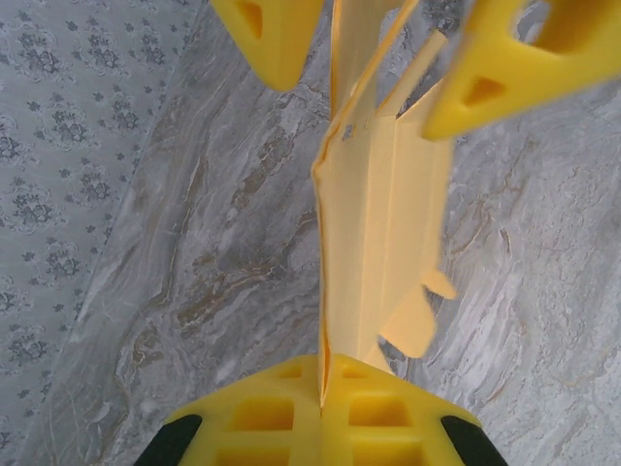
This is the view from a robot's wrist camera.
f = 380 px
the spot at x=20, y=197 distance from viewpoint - 0.459m
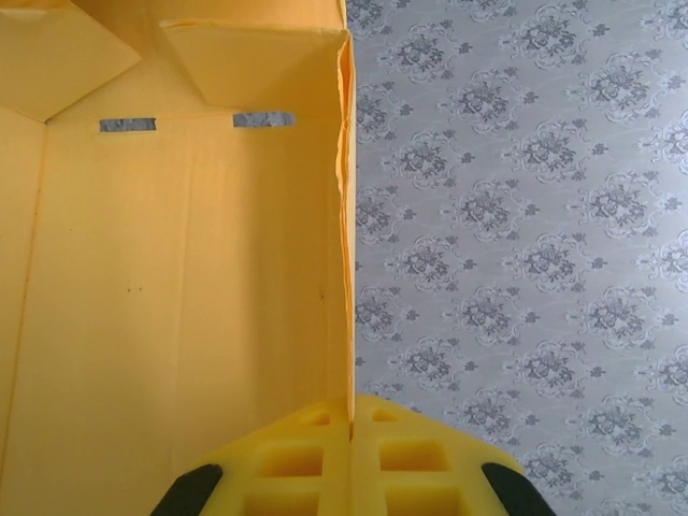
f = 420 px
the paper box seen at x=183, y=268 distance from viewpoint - 0.138m
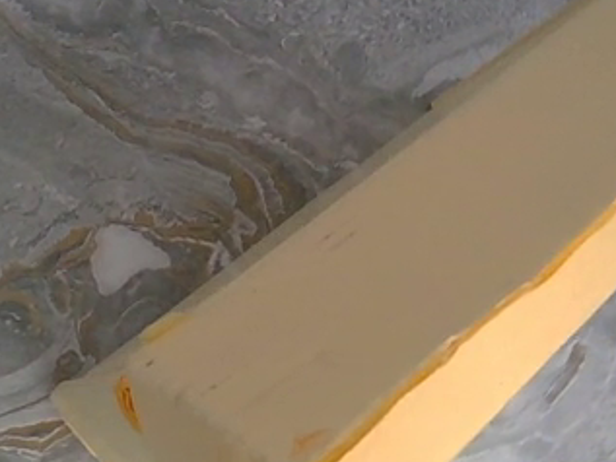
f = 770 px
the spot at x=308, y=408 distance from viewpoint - 0.079m
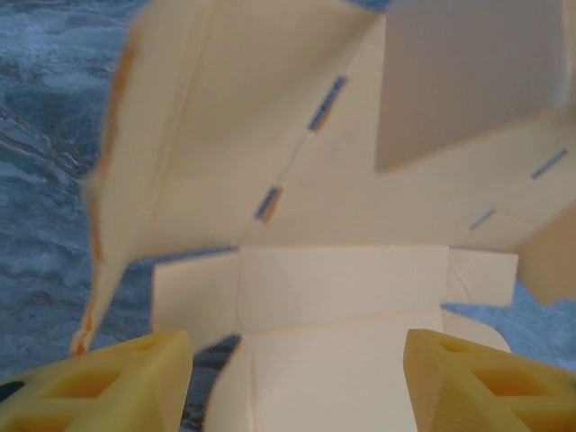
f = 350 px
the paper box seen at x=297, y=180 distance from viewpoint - 0.124m
